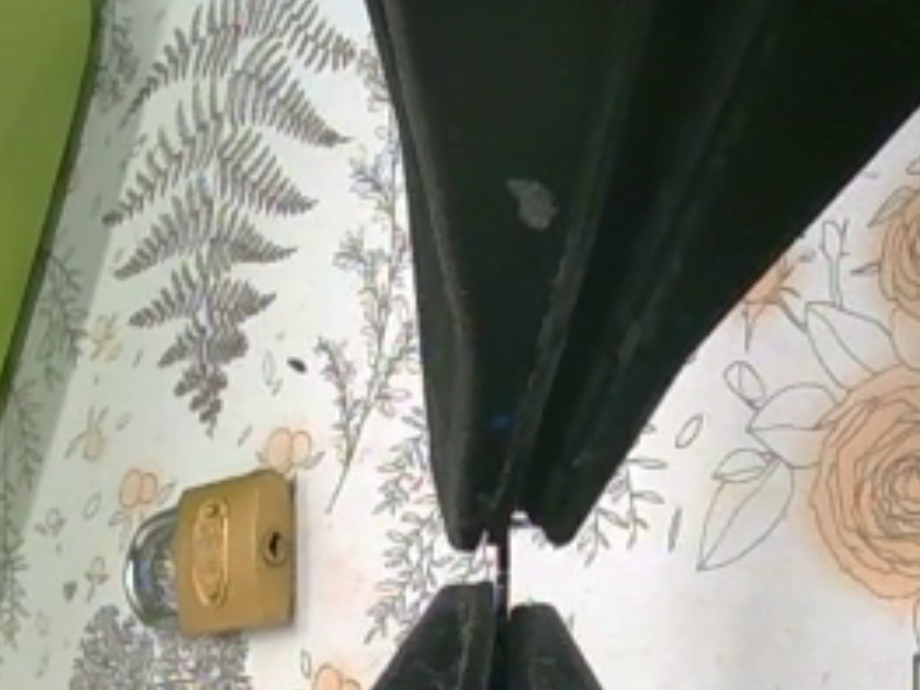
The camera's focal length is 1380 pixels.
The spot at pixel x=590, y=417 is 12 cm above the table.
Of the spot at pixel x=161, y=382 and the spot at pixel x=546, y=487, the spot at pixel x=161, y=382 is lower.
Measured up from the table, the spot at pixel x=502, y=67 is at 15 cm.
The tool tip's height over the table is 11 cm.
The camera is 22 cm above the table.
